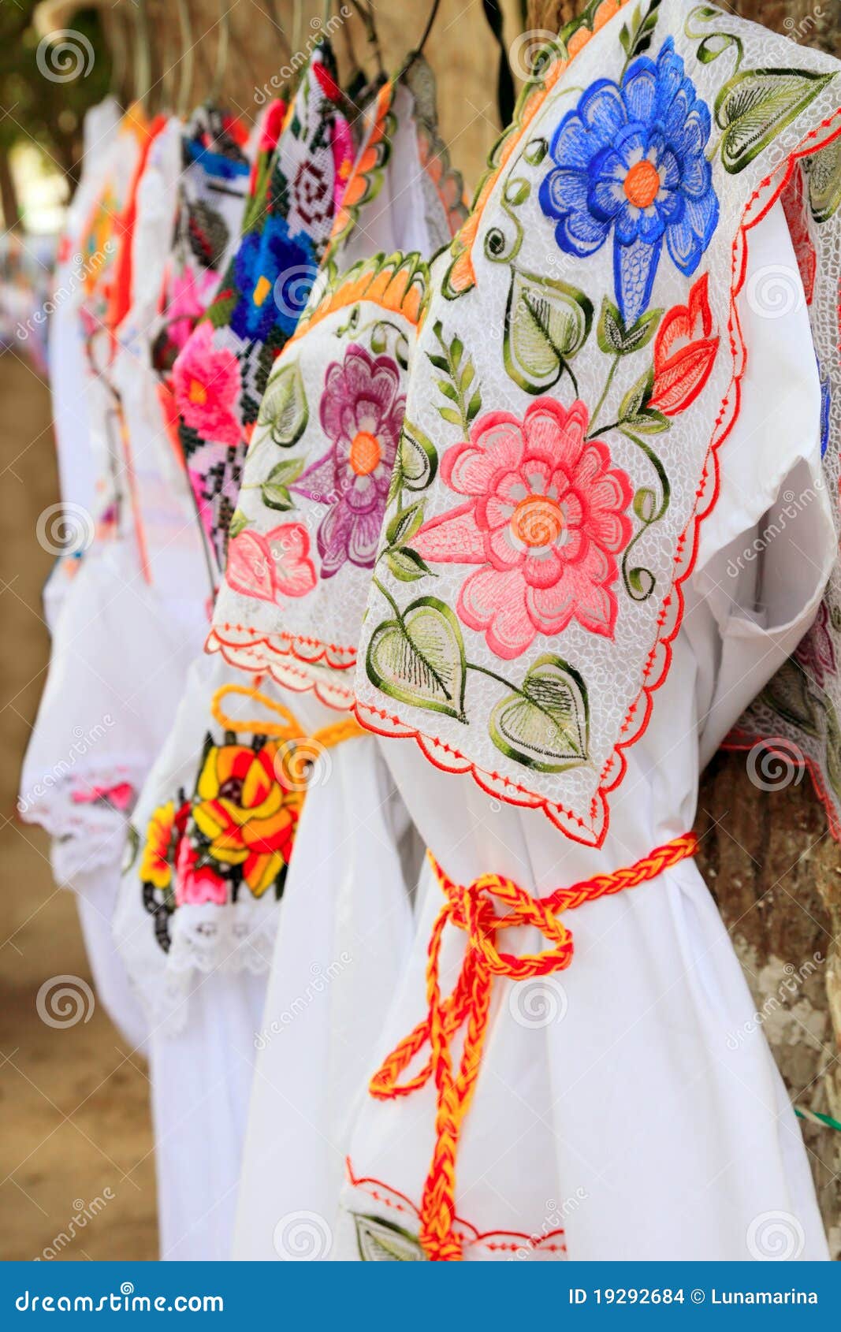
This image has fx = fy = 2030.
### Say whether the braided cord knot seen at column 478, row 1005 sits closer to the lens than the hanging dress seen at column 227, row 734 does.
yes

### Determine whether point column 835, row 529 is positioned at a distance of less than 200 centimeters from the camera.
yes

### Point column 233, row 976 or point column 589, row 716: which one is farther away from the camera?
point column 233, row 976

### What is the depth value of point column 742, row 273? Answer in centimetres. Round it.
91

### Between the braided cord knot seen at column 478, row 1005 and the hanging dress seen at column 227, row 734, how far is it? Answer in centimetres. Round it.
40

